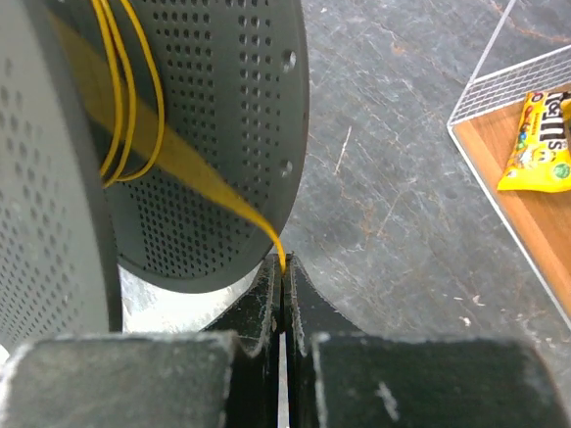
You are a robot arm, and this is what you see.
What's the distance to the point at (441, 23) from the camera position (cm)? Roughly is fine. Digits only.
51
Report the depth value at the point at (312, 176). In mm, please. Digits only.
453
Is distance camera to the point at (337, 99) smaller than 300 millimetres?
Nope
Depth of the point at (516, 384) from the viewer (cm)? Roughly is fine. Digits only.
3
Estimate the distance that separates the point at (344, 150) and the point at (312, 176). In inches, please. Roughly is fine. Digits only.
2
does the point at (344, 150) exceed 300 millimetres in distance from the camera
Yep
